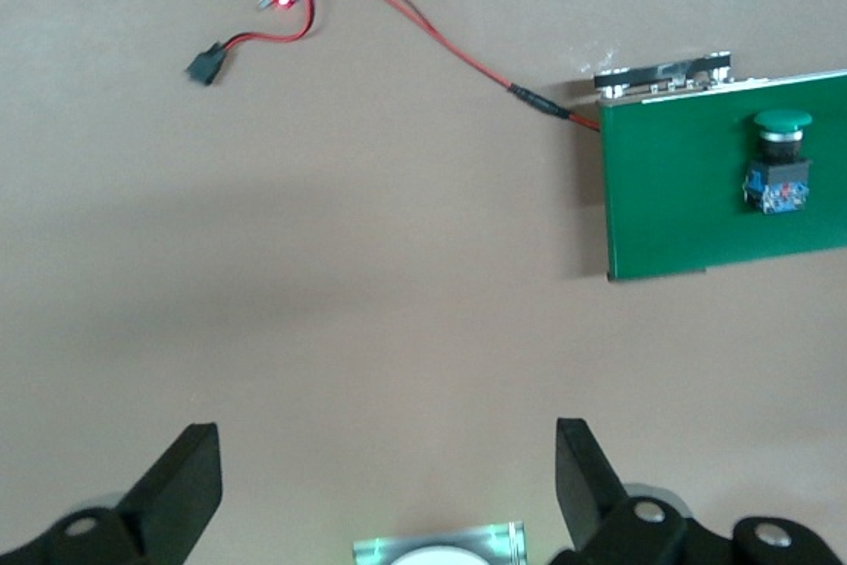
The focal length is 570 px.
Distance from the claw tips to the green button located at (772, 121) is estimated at 42.0 cm.
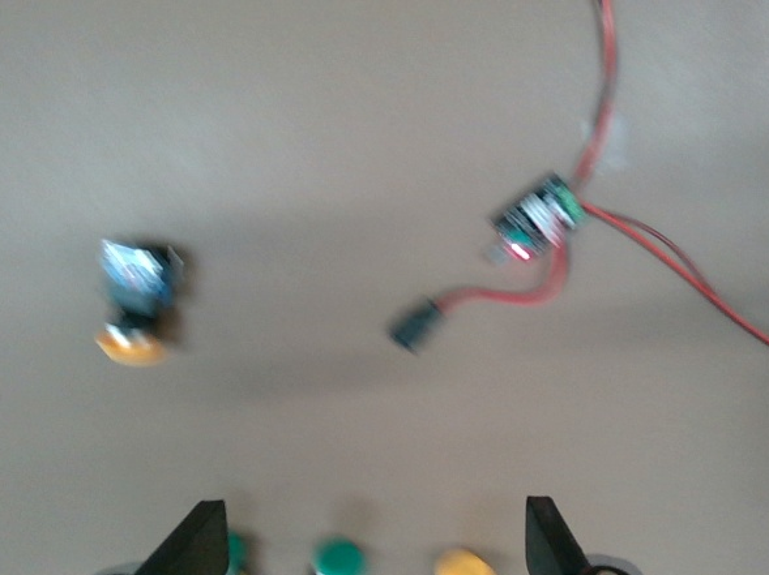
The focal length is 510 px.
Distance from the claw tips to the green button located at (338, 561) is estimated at 27.5 cm.
